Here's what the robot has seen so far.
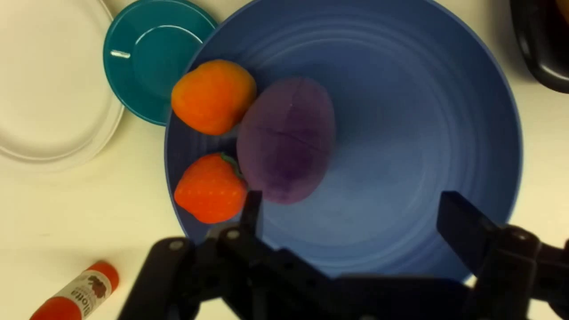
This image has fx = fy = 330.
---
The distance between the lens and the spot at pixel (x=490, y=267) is 9.1 centimetres.
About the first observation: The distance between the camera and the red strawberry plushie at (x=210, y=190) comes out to 23.3 centimetres.
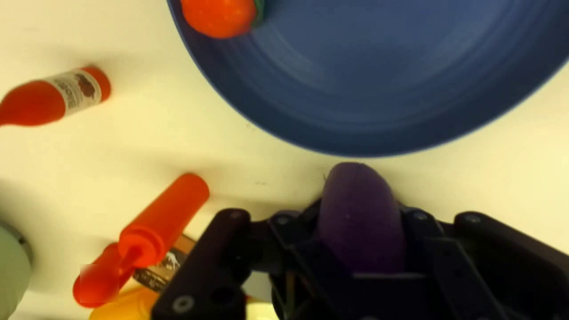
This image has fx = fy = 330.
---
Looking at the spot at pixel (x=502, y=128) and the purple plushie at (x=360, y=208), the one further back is the spot at pixel (x=502, y=128).
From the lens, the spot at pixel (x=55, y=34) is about 27.6 centimetres away.
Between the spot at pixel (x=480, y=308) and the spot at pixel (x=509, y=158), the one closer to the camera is the spot at pixel (x=480, y=308).
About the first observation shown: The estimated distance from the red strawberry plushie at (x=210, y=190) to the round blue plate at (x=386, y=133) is 14.2 centimetres.
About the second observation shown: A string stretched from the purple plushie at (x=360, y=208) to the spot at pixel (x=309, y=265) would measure 4.1 centimetres.
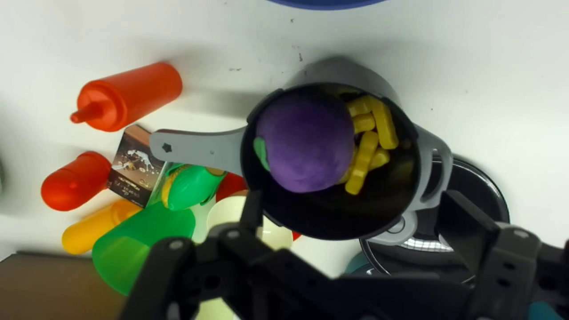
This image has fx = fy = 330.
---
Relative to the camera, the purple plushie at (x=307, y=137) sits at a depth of 19.3 centimetres.
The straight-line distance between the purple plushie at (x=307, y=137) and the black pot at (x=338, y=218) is 8.4 centimetres.
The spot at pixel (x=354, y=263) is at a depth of 33.5 centimetres.
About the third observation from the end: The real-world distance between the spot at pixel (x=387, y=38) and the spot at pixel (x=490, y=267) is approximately 19.3 centimetres.
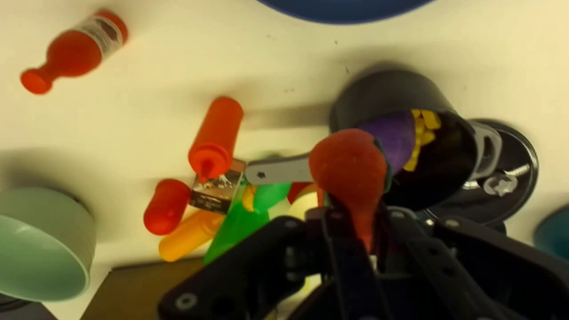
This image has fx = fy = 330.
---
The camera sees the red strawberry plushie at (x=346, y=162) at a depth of 14.2 centimetres.
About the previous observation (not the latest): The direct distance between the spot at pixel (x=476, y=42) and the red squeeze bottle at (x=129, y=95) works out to 24.6 centimetres.
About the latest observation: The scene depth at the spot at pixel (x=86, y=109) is 34.5 centimetres.
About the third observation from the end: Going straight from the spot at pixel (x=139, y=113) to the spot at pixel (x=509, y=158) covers 30.0 centimetres.
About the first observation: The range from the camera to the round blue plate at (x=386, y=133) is 25.6 centimetres.
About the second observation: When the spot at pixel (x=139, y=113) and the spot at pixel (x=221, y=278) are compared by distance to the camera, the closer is the spot at pixel (x=221, y=278).
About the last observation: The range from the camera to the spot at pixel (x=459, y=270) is 9.0 centimetres.
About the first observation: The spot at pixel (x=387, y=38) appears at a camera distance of 24.1 centimetres.
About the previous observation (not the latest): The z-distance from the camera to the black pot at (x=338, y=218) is 24.8 centimetres.
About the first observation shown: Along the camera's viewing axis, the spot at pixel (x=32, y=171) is 28.6 centimetres out.
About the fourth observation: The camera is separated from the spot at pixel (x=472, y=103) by 31.3 centimetres.
